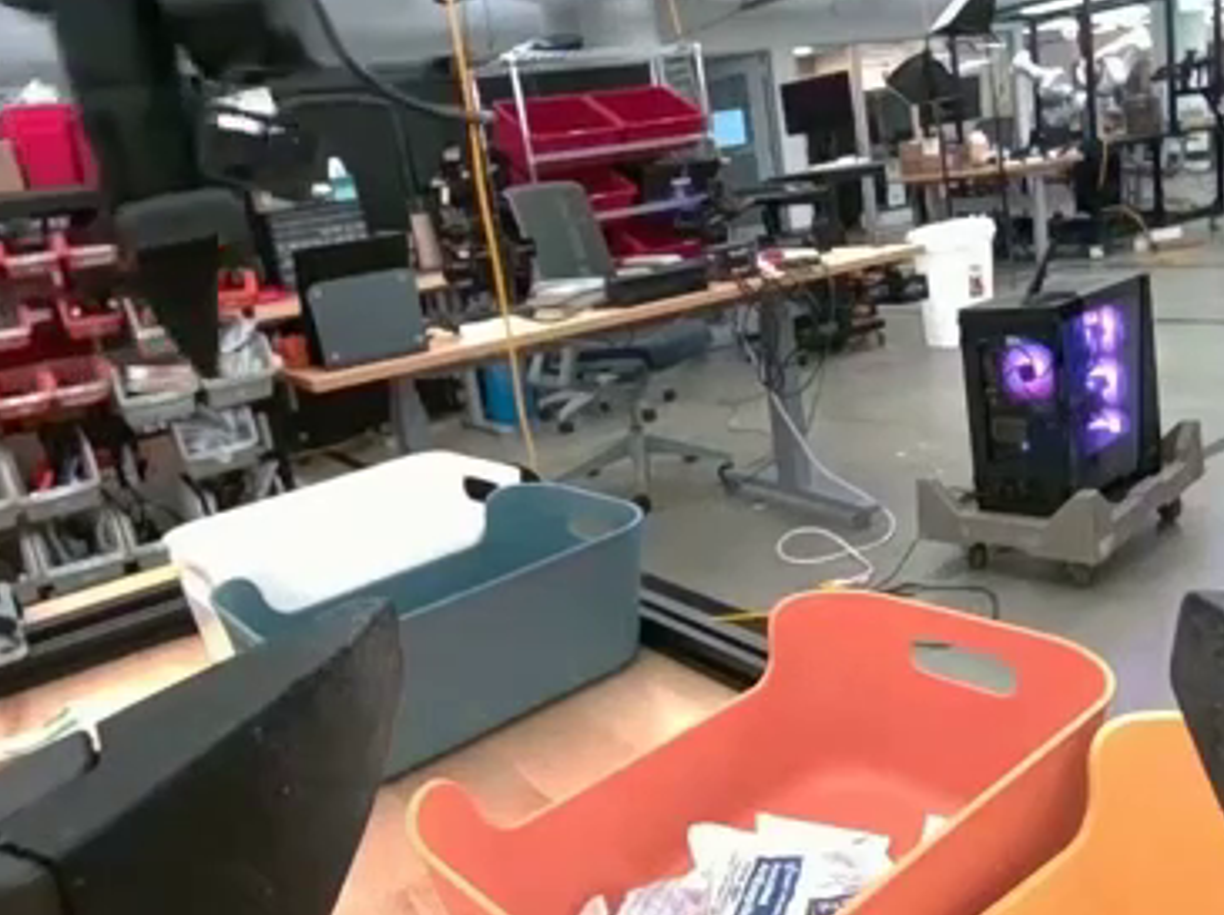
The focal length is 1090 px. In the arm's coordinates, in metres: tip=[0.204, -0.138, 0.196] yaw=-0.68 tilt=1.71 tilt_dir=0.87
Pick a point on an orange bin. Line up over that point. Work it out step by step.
Orange bin: pixel (870, 745)
Spot straight below the gripper: below the picture
Offset right in the picture: about 0.040 m
Offset up in the picture: about 0.301 m
Picture right, in the arm's axes = (cos(yaw), sin(yaw)) = (cos(-0.68), sin(-0.68)) = (0.778, -0.629)
Picture up, in the arm's axes = (-sin(yaw), cos(yaw)) = (0.629, 0.778)
Move = offset right * picture right + offset up * picture up = 0.040 * (0.778, -0.629) + 0.301 * (0.629, 0.778) = (0.220, 0.209) m
Goal = tip + move = (0.204, -0.138) + (0.220, 0.209) = (0.424, 0.071) m
Distance to move = sqrt(0.220^2 + 0.209^2) = 0.303 m
Lined up already (within 0.02 m)? 0.303 >= 0.02, so no
